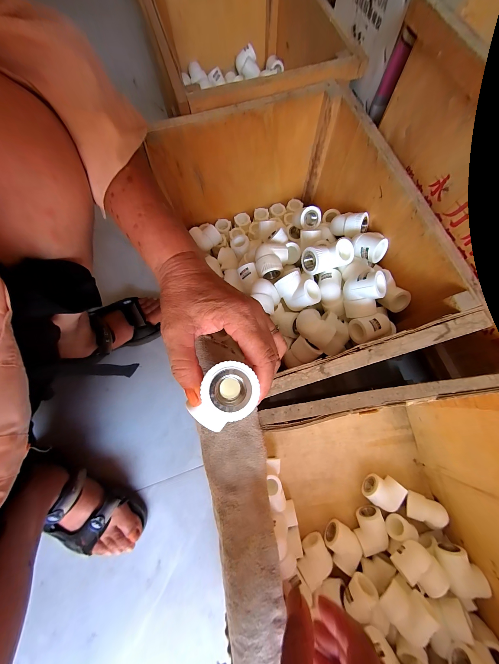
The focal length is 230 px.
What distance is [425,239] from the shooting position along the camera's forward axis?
0.966 ft

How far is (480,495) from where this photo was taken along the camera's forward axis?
0.314 meters

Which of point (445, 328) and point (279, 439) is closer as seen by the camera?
point (445, 328)

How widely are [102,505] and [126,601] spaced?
175 mm

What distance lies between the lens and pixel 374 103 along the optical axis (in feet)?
1.268

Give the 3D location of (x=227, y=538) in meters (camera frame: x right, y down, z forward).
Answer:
(-0.019, 0.181, 0.204)

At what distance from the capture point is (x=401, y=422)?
0.451m

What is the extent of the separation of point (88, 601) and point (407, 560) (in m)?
0.521

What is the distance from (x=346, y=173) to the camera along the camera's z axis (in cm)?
40.3

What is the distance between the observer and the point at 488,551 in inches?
12.66

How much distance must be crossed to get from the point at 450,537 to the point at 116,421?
0.630 meters

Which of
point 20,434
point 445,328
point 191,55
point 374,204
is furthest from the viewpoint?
point 191,55

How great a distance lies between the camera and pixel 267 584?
0.195m

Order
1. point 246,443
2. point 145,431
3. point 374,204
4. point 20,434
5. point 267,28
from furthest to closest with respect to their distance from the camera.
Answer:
point 267,28 → point 145,431 → point 374,204 → point 246,443 → point 20,434

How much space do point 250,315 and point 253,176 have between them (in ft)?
1.421

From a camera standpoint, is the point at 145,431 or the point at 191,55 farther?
the point at 191,55

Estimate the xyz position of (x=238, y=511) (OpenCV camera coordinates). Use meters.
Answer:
(-0.009, 0.159, 0.206)

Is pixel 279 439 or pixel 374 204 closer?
pixel 374 204

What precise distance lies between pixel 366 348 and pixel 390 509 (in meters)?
0.341

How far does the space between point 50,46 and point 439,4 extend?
361 mm

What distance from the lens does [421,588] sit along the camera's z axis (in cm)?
33.7

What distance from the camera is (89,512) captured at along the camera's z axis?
1.254 feet

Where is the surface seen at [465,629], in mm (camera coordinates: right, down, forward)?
(292, 402, 303)
